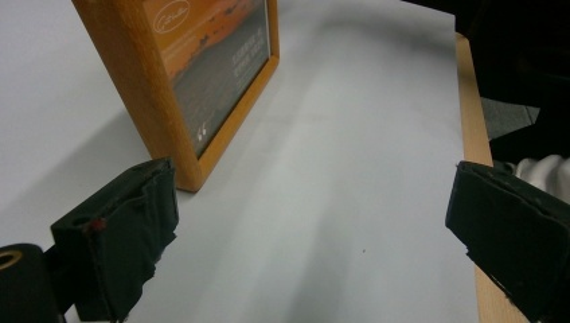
Input: What's the 3D distance pixel <266, 127> to pixel <2, 194>? Tell me briefly.
Output: Around 6.5 inches, point to point.
Input: Which is farther out, pixel <266, 127> or pixel <499, 259>? Tell me briefly.
Output: It's pixel <266, 127>.
Input: I need the actual distance from pixel <452, 74> to pixel <499, 259>, not the on-screen one. Tell me briefly.
Output: 12.1 inches
Input: How far off is pixel <2, 194> from whoever took this picture? Tell me briefly.
Output: Roughly 6.4 inches from the viewpoint.
